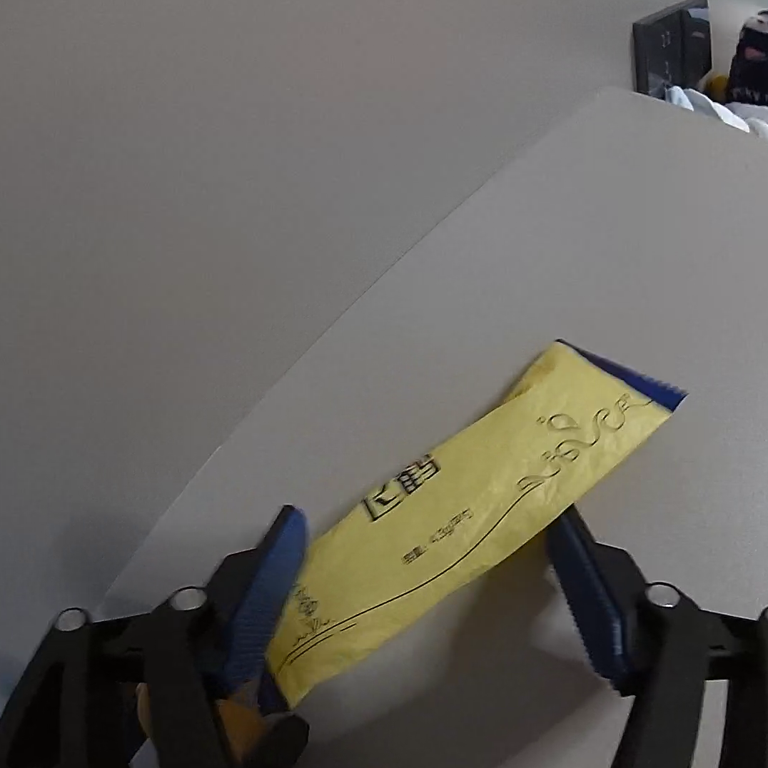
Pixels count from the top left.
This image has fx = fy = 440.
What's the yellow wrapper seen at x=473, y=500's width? Approx. 0.035 m
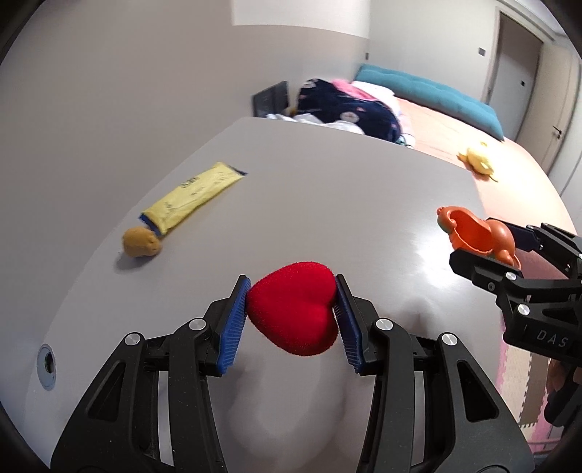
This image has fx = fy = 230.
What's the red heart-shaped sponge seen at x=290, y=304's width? Approx. 0.041 m
